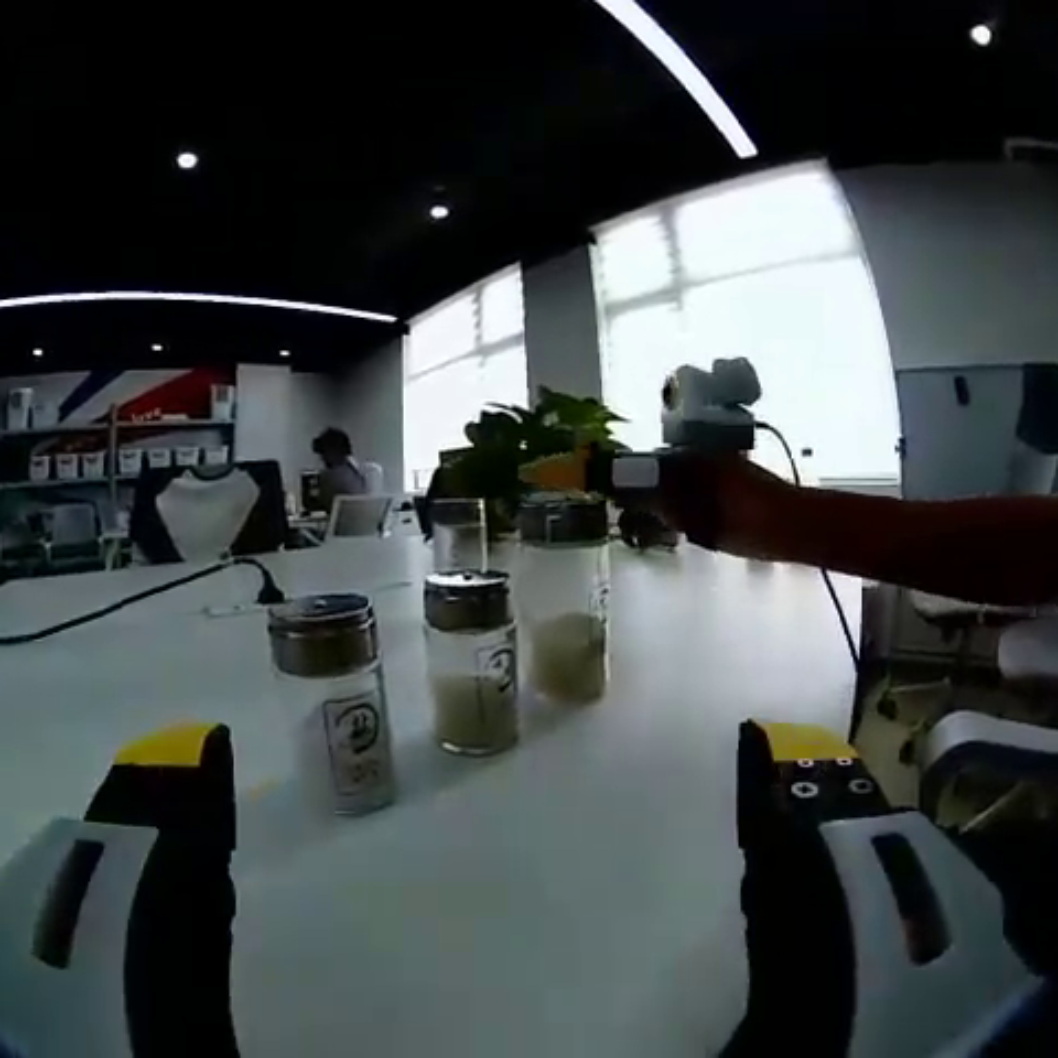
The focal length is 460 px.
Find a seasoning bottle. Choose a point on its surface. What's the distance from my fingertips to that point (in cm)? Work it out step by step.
Where the fingertips would meet: pixel (480, 706), depth ≈ 12.4 cm
Seasoning bottle: pixel (470, 633), depth ≈ 20.8 cm
Forward = object depth − fingertip depth = 20.8 − 12.4 = 8.4 cm
Right of the fingertips ≈ -0.6 cm
Down from the fingertips ≈ -0.2 cm
Total distance = √(forward² + right² + down²) = √(8.4² + (-0.6)² + (-0.2)²) = 8.4 cm
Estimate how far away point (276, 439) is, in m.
4.770
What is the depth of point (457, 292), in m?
3.613
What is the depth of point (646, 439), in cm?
254.3
